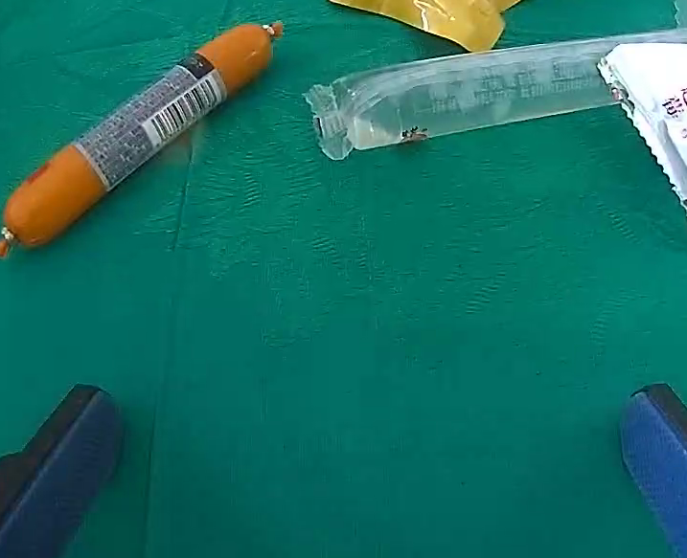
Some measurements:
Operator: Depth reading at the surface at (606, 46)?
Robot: Its depth is about 142 mm.
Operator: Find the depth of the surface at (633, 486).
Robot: Its depth is about 103 mm.
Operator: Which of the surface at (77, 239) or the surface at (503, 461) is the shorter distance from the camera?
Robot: Looks like the surface at (503, 461).
